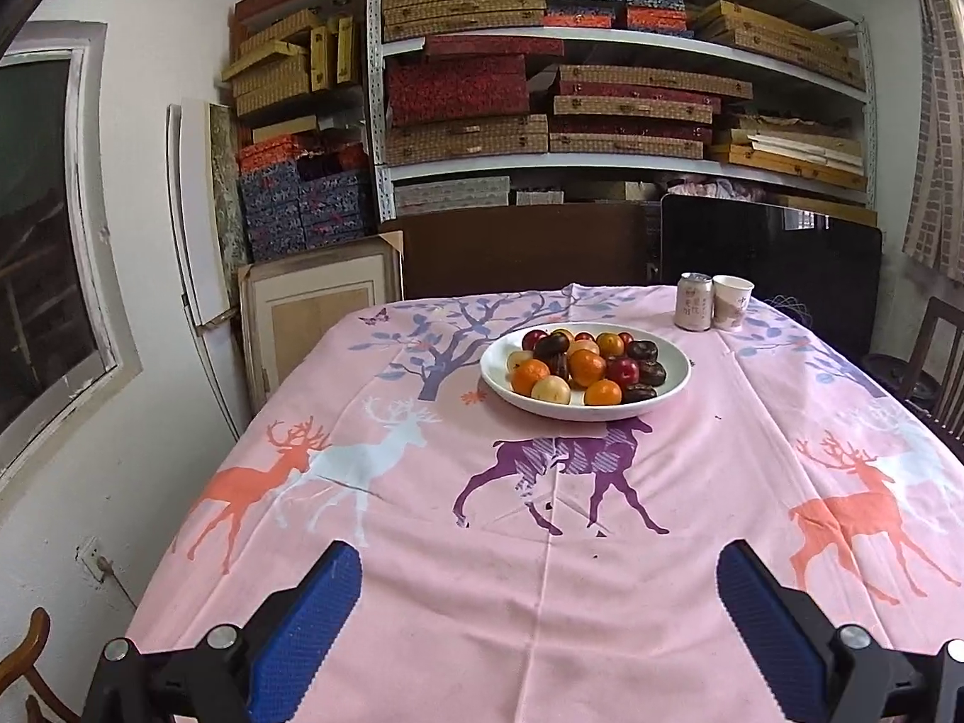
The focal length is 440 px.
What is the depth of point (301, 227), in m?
1.34
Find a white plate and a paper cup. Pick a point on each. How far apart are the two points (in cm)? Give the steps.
White plate: at (672, 359), depth ~ 54.9 cm
Paper cup: at (731, 291), depth ~ 65.3 cm
Offset in the image plane ~ 19.9 cm
Depth offset = 65.3 - 54.9 = 10.4 cm
Total distance = sqrt(offset in the image plane**2 + depth offset**2) = sqrt(19.9**2 + 10.4**2) = 22.5 cm
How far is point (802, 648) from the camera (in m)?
0.06
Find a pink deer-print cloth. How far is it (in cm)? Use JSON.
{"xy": [538, 685], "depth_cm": 21.5}
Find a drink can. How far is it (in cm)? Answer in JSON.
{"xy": [695, 288], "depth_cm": 66.4}
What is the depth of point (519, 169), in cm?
131.9
